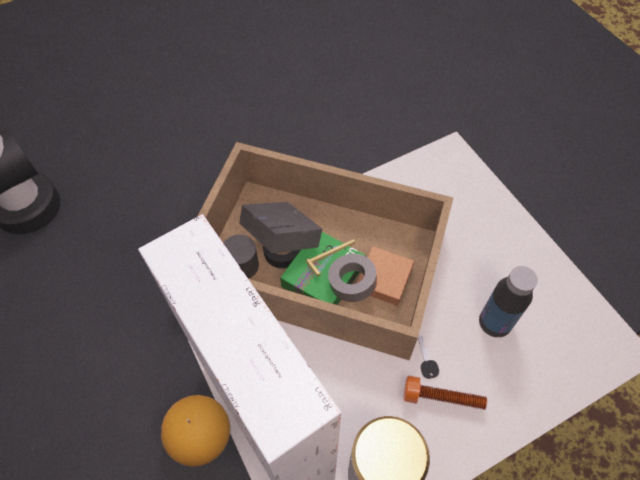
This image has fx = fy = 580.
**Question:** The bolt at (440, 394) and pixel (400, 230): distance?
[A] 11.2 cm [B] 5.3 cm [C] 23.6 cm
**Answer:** [C]

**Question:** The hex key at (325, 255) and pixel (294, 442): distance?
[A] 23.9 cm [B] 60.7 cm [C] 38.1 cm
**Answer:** [C]

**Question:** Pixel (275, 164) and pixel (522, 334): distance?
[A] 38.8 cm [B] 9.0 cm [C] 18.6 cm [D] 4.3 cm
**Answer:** [A]

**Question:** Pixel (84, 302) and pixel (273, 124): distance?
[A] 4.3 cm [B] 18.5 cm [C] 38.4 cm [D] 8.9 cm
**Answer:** [C]

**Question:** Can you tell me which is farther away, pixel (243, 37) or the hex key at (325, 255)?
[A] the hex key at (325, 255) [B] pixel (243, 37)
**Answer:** [B]

